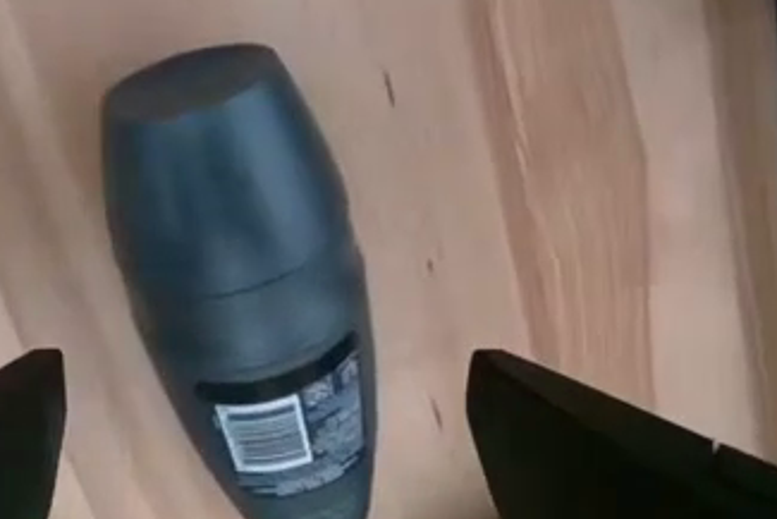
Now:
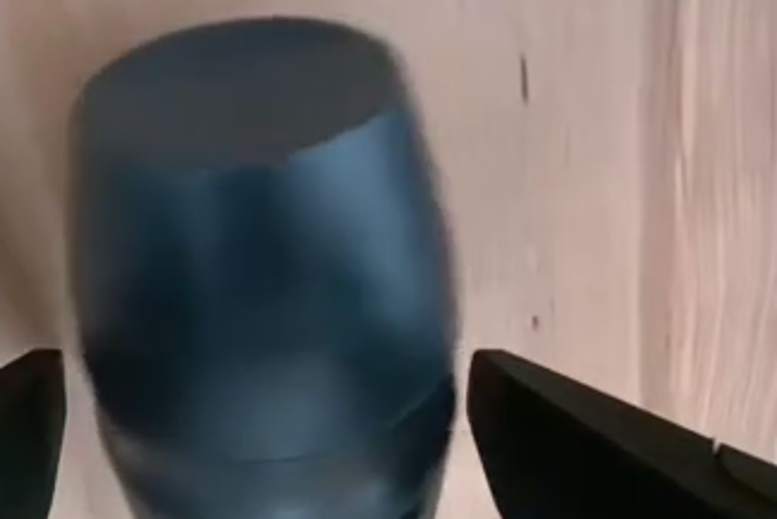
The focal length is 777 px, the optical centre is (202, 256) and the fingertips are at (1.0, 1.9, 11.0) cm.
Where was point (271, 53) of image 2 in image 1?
[203, 65]
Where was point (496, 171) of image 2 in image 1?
[379, 154]
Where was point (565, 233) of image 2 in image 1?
[440, 198]
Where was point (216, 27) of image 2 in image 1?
[171, 59]
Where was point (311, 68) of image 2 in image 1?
[224, 66]
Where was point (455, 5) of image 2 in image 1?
[331, 42]
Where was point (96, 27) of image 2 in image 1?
[97, 72]
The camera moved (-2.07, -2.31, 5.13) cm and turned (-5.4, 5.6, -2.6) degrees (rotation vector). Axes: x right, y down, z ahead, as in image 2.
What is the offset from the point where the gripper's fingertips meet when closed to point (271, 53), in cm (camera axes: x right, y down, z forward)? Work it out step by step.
Same point in image 1: (203, 65)
Lens distortion: small
With the camera's turn undone = (203, 65) rotated by (5.4, -5.6, 2.6) degrees = (136, -17)
Shift in x = 136 - 271 = -135 px
Pixels from centre = 136 - 202 = -66 px
Depth = (focal length × move right - pixels from centre × move ahead) / shift = (777 × (-2.07) - (-66) × 5.13) / (-135) = (-1608.39 - (-338.58)) / (-135) = -1269.81 / (-135) = 9.4 cm
Right of the camera = (x - centre x) × depth / focal length = (271 - 202) × 9.4 / 777 = 0.8 cm
Down from the camera = (y - centre y) × depth / focal length = (53 - 256) × 9.4 / 777 = -2.5 cm
Offset = (right, down, depth) - fingertips = (0.8, -2.5, 9.4) - (1.0, 1.9, 11.0) = (-0.2, -4.4, -1.6) cm
Between the fingers? no
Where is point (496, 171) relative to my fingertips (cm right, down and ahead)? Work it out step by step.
Same point in image 1: (379, 154)
Lens distortion: small
With the camera's turn undone = (379, 154) rotated by (5.4, -5.6, 2.6) degrees = (309, 87)
Shift in x = 309 - 496 = -187 px
Pixels from centre = 309 - 202 = 107 px
Depth = (focal length × move right - pixels from centre × move ahead) / shift = (777 × (-2.07) - 107 × 5.13) / (-187) = (-1608.39 - 548.91) / (-187) = -2157.3 / (-187) = 11.5 cm
Right of the camera = (x - centre x) × depth / focal length = (496 - 202) × 11.5 / 777 = 4.4 cm
Down from the camera = (y - centre y) × depth / focal length = (171 - 256) × 11.5 / 777 = -1.3 cm
Offset = (right, down, depth) - fingertips = (4.4, -1.3, 11.5) - (1.0, 1.9, 11.0) = (3.4, -3.2, 0.5) cm
Between the fingers? no
